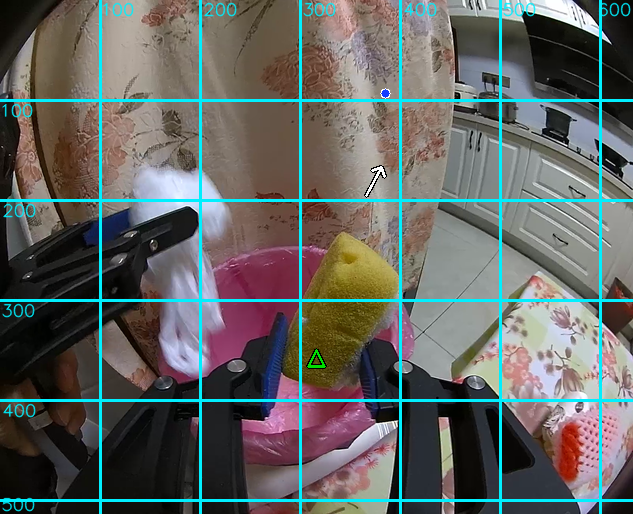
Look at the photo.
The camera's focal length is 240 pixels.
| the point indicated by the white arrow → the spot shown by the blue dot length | 114 mm |
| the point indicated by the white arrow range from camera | 335 mm |
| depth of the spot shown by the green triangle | 90 mm |
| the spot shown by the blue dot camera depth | 272 mm |
